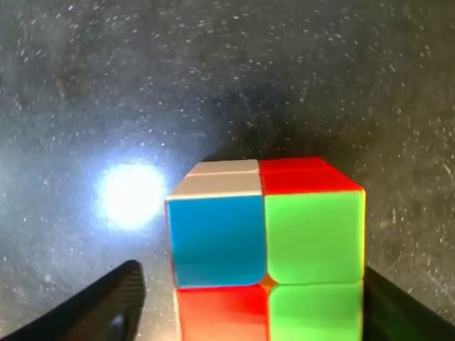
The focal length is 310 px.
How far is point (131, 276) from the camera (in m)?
0.080
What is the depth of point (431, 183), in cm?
12.1
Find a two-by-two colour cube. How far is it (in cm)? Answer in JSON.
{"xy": [265, 216], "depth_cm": 7.5}
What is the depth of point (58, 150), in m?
0.124
